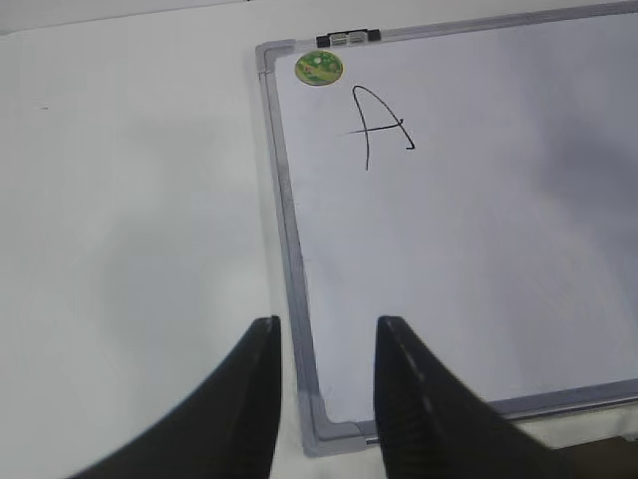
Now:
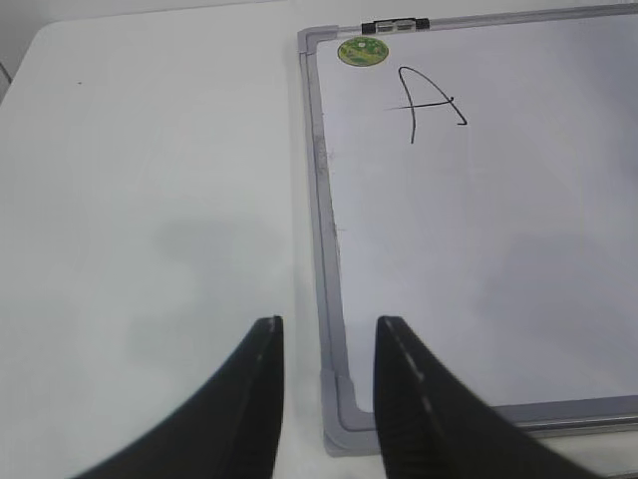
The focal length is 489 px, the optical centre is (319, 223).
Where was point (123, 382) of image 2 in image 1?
[137, 410]
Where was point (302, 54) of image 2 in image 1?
[261, 74]
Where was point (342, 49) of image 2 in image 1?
[299, 66]
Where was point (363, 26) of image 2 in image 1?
[318, 39]
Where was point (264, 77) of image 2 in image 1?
[228, 99]
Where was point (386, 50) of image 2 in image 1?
[340, 66]
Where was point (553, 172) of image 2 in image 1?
[485, 196]
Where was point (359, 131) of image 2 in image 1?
[319, 158]
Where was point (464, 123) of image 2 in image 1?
[412, 147]
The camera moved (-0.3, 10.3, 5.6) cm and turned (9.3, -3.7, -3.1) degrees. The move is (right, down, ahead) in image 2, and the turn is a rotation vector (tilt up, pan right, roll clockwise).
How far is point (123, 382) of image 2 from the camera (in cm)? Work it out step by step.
Match in image 1: (137, 410)
Lens distortion: small
Without the rotation = (137, 410) rotated by (-9.3, 3.7, 3.1) degrees = (147, 492)
Parallax in y = 492 - 382 = 110 px
Pixels from centre = 492 - 223 = 269 px
Depth = (focal length · move down - pixels from centre · move ahead) / parallax = (489 · 10.3 - 269 · 5.6) / 110 = (5036.7 - 1506.4) / 110 = 3530.3 / 110 = 32.1 cm
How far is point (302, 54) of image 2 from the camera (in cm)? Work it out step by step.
Match in image 1: (261, 74)
Lens distortion: small
Without the rotation = (261, 74) rotated by (-9.3, 3.7, 3.1) degrees = (300, 156)
Parallax in y = 156 - 54 = 102 px
Pixels from centre = 156 - 223 = -67 px
Depth = (focal length · move down - pixels from centre · move ahead) / parallax = (489 · 10.3 - (-67) · 5.6) / 102 = (5036.7 - (-375.2)) / 102 = 5411.9 / 102 = 53.1 cm
